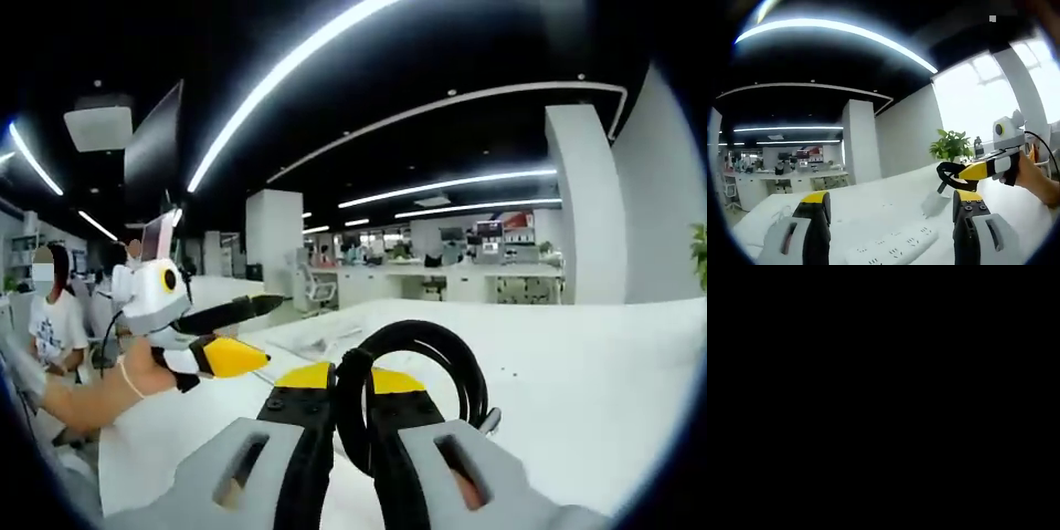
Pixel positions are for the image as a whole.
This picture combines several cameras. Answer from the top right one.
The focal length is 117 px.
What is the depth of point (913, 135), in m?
2.93
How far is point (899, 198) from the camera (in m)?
0.51
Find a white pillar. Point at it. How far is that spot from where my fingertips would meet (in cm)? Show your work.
Where the fingertips would meet: pixel (886, 184), depth: about 12.4 cm
White pillar: pixel (857, 141), depth: about 275.4 cm
Ahead = object depth - fingertip depth = 275.4 - 12.4 = 263.0 cm
Right of the fingertips: about -76.1 cm
Down from the fingertips: about -1.1 cm
Distance = sqrt(ahead^2 + right^2 + down^2) = sqrt(263.0^2 + (-76.1)^2 + (-1.1)^2) = 273.8 cm
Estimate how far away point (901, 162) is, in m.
3.20
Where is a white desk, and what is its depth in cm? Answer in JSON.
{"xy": [889, 204], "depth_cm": 45.9}
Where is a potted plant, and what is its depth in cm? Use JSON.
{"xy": [949, 148], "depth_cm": 80.2}
